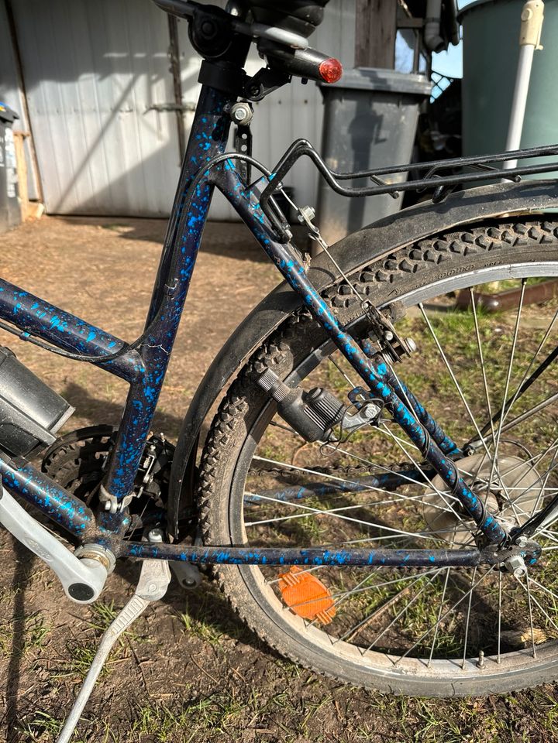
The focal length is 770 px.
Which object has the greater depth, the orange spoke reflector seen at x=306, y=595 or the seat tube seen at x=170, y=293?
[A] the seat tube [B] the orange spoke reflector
[B]
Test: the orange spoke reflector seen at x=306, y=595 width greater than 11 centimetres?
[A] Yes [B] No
[B]
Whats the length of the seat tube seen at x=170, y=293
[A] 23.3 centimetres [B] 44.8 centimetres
[B]
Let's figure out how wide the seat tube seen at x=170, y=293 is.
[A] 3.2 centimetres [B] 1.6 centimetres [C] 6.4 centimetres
[A]
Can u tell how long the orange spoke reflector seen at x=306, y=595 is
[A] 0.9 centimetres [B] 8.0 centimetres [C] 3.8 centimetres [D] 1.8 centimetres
[B]
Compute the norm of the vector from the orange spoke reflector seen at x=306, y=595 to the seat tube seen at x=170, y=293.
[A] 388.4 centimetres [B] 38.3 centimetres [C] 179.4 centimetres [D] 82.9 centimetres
[B]
